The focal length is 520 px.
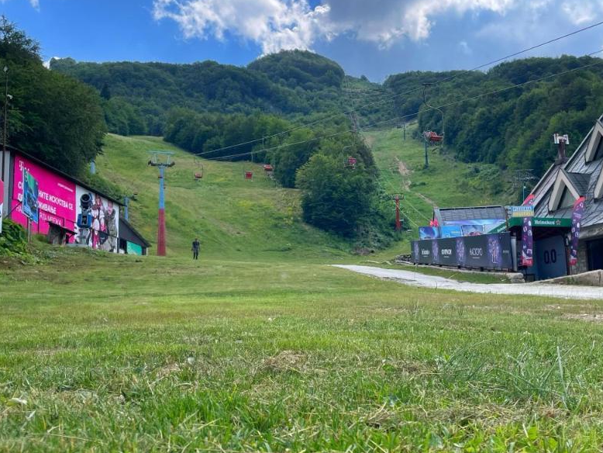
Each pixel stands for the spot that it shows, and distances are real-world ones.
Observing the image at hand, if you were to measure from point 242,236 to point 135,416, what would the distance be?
6302 centimetres

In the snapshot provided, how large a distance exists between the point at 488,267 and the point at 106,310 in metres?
24.2

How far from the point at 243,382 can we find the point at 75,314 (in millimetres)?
7780

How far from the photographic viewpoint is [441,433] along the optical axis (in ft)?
7.41

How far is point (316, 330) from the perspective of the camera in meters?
6.30

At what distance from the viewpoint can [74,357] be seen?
4569 mm

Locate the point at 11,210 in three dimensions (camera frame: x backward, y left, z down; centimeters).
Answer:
(-3397, 1781, -96)

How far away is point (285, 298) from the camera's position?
15707mm

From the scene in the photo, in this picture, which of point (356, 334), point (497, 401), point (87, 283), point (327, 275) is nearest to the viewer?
point (497, 401)

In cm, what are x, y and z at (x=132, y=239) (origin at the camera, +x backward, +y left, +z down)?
(-5578, 1732, 136)

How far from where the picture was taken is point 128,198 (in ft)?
195

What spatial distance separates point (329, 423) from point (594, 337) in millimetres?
4246

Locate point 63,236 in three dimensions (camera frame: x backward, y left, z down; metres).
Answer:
(-41.33, 17.90, 0.82)

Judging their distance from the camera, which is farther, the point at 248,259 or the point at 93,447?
the point at 248,259

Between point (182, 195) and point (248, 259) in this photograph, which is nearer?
point (248, 259)

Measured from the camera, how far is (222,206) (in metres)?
74.9

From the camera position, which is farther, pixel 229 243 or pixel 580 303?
pixel 229 243

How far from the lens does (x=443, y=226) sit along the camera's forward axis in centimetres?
4980

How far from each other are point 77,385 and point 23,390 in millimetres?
295

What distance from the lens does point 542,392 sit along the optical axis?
2.85 meters

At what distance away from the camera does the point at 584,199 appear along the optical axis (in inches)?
1082

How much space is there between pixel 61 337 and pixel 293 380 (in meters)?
3.69

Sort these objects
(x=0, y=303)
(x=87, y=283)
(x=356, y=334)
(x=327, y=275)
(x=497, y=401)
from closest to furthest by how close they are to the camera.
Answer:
(x=497, y=401)
(x=356, y=334)
(x=0, y=303)
(x=87, y=283)
(x=327, y=275)
